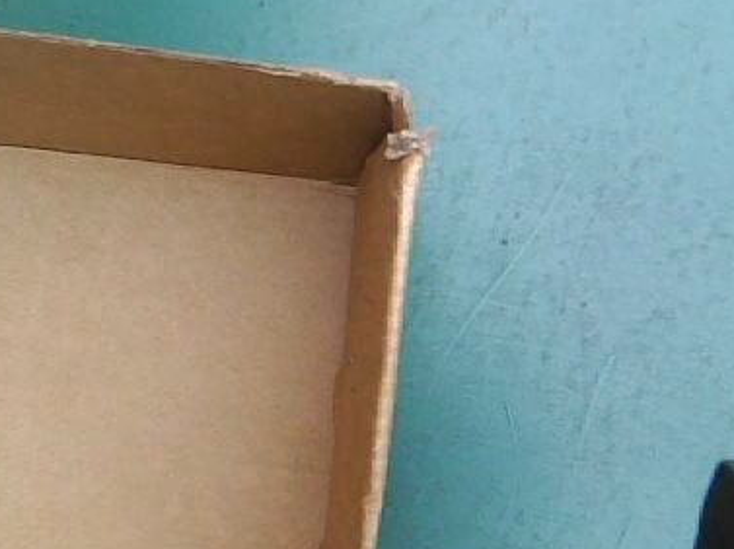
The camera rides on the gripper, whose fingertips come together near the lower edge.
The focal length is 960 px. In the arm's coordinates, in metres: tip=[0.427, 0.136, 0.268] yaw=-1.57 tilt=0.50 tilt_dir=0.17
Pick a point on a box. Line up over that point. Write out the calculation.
Box: at (92, 273)
Where the gripper would land: (371, 450)
Offset right in the image ~ -0.092 m
Offset up in the image ~ 0.055 m
Image right, in the arm's axes = (cos(yaw), sin(yaw)) = (cos(-1.57), sin(-1.57)) = (0.001, -1.000)
Image up, in the arm's axes = (-sin(yaw), cos(yaw)) = (1.000, 0.001)
Move = offset right * image right + offset up * image up = -0.092 * (0.001, -1.000) + 0.055 * (1.000, 0.001) = (0.055, 0.092) m
New position = tip + move = (0.427, 0.136) + (0.055, 0.092) = (0.482, 0.228) m
Length of the move = sqrt(0.055**2 + 0.092**2) = 0.107 m
Already lined up (within 0.02 m)? 0.107 >= 0.02, so no
